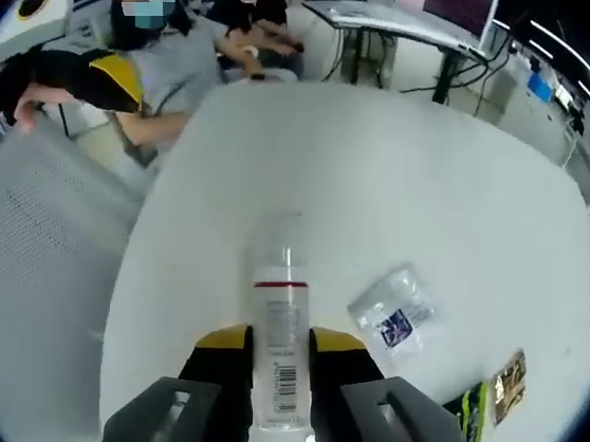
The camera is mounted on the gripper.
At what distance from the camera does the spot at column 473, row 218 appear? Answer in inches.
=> 7.2 in or so.
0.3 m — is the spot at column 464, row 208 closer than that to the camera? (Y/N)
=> Y
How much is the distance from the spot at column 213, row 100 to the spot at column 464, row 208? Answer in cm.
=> Approximately 36.4 cm.
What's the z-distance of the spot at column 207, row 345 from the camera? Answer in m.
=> It's about 0.080 m away.
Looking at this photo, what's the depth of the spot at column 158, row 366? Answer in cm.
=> The spot at column 158, row 366 sits about 11.8 cm away.
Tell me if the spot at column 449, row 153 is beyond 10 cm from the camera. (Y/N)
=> Y
